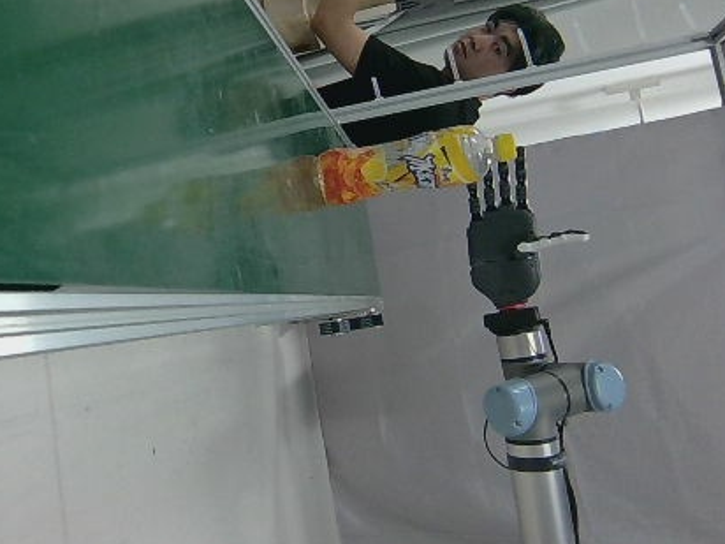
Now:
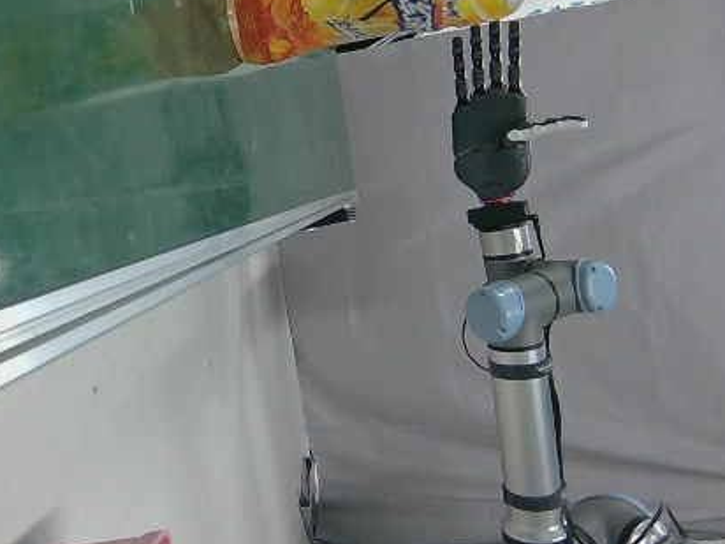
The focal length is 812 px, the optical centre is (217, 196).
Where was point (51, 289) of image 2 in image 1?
[178, 287]
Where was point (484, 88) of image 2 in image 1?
[495, 206]
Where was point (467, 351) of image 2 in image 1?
[490, 454]
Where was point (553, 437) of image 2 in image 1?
[571, 531]
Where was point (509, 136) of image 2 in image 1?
[519, 248]
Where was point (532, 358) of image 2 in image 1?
[546, 451]
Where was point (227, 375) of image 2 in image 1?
[264, 465]
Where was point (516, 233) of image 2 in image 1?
[530, 337]
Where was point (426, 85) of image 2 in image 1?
[445, 205]
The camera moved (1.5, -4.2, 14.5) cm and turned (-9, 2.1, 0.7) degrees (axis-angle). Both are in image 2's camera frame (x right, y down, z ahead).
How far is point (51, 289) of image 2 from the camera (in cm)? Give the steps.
Match in image 1: (178, 287)
Lens distortion: small
With the camera's turn undone = (178, 287) rotated by (9, -2.1, -0.7) degrees = (149, 160)
Shift in y = 160 - 289 = -129 px
Pixels from centre = 160 - 196 = -36 px
Depth = (focal length · move down - pixels from centre · move ahead) / shift = (812 · (-4.2) - (-36) · 14.5) / (-129) = (-3410.4 - (-522)) / (-129) = -2888.4 / (-129) = 22.4 cm
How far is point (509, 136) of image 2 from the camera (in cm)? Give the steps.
Match in image 1: (519, 248)
Lens distortion: small
With the camera's turn undone = (519, 248) rotated by (9, -2.1, -0.7) degrees = (486, 117)
Shift in x = 486 - 509 = -23 px
Pixels from centre = 486 - 217 = 269 px
Depth = (focal length · move right - pixels from centre · move ahead) / shift = (812 · 1.5 - 269 · 14.5) / (-23) = (1218 - 3900.5) / (-23) = -2682.5 / (-23) = 116.6 cm
